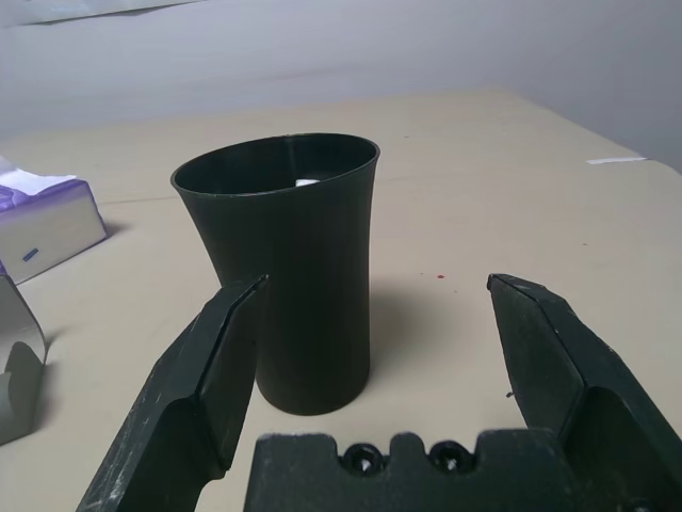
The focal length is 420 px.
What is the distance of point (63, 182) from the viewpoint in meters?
0.376

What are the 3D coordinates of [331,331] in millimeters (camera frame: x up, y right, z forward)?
(-33, -2, 182)

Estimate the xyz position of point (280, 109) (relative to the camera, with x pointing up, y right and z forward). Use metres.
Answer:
(0.354, -0.138, 1.026)

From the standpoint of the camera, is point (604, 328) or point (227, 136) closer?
point (604, 328)

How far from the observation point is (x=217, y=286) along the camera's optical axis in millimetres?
315

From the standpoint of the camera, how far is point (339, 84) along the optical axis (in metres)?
1.090

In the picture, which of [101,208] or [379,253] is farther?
[101,208]

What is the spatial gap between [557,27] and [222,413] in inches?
46.40

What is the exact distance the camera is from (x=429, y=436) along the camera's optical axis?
0.182 m

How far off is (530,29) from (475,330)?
1.004 m

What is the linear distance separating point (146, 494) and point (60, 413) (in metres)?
0.194

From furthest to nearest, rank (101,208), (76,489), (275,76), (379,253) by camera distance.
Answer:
1. (275,76)
2. (101,208)
3. (379,253)
4. (76,489)

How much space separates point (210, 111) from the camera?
3.799 feet

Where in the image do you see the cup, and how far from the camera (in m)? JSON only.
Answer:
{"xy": [283, 268], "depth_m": 0.157}

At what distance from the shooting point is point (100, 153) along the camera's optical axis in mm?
788

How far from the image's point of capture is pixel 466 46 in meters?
1.013

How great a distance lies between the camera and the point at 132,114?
1183mm

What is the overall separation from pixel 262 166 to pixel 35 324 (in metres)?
0.194
